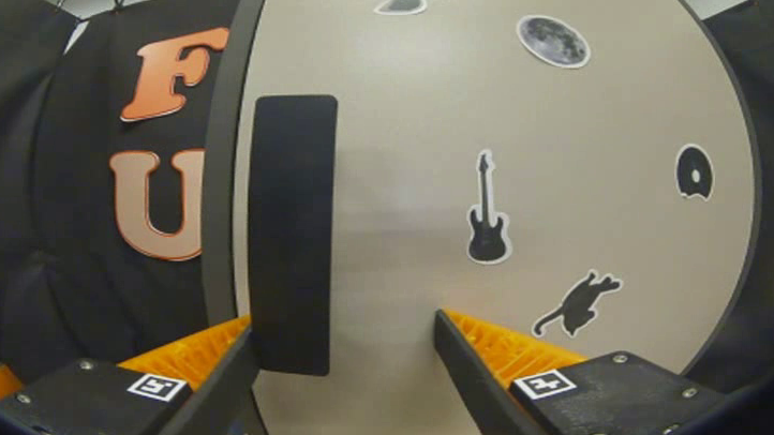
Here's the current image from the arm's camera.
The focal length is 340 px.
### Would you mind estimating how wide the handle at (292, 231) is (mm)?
Close to 32 mm.

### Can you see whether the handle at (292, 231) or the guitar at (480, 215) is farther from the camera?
The guitar is further.

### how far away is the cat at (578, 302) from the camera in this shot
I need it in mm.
159 mm from the camera.

